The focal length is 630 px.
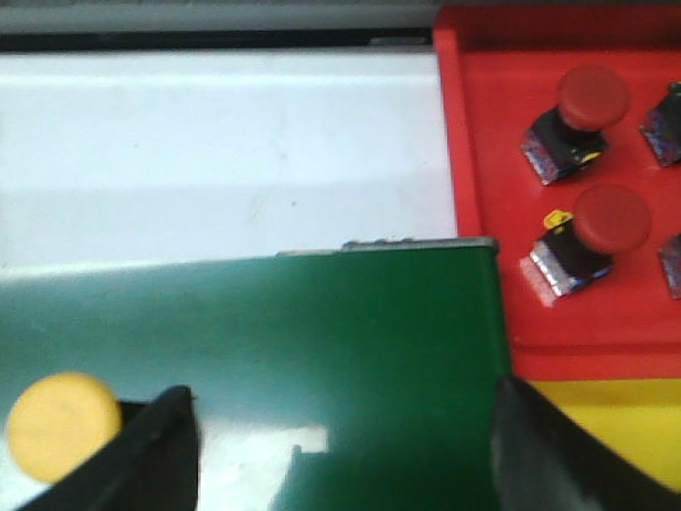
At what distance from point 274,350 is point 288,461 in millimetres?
50

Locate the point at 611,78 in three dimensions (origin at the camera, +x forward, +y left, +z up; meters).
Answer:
(0.339, -0.145, 0.094)

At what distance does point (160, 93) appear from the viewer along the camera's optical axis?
1.388ft

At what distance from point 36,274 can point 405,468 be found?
19.6cm

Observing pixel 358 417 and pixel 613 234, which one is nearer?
pixel 358 417

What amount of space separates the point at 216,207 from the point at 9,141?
14.3 cm

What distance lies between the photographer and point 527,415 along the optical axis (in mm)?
96

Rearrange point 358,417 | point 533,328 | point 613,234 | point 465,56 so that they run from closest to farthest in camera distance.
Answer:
point 358,417 → point 613,234 → point 533,328 → point 465,56

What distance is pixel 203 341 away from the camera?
296mm

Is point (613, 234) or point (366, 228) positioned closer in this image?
point (613, 234)

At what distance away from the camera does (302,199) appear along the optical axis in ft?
1.302

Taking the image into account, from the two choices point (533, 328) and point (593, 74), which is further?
point (533, 328)

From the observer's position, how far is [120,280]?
304 mm

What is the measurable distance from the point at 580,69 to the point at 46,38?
13.63 inches

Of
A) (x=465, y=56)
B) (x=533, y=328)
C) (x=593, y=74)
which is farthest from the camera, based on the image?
(x=465, y=56)

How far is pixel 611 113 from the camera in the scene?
0.332 metres

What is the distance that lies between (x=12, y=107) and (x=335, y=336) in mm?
280

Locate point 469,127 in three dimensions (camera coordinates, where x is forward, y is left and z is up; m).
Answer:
(0.414, -0.085, 0.084)

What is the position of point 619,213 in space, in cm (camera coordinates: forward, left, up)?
(31.2, -13.7, 2.0)

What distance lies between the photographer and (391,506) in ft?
0.902

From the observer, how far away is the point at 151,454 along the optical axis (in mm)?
88

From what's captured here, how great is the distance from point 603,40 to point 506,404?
39.3cm

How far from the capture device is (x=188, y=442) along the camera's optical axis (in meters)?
0.102
